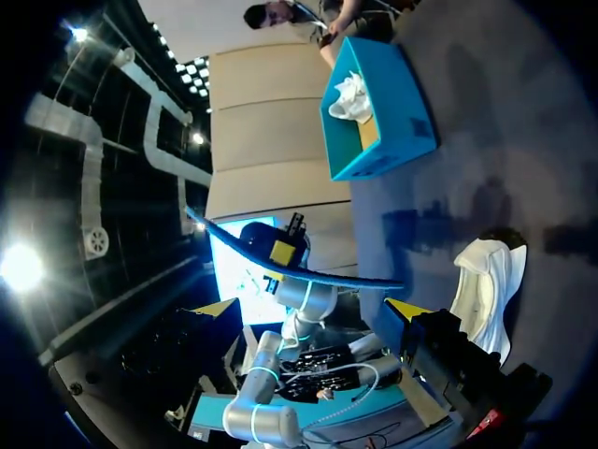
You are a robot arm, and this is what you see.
camera depth of the spot at pixel (209, 286) ... 4.94 m
the spot at pixel (227, 253) depth ... 1.73 m
shallower of the spot at pixel (161, 166) and the spot at pixel (405, 159) ... The spot at pixel (405, 159)
further back: the spot at pixel (335, 247) or the spot at pixel (408, 151) ... The spot at pixel (335, 247)
the spot at pixel (279, 141) observed depth ... 2.13 m
measured distance the spot at pixel (161, 166) to the spot at pixel (405, 159) ... 4.94 m
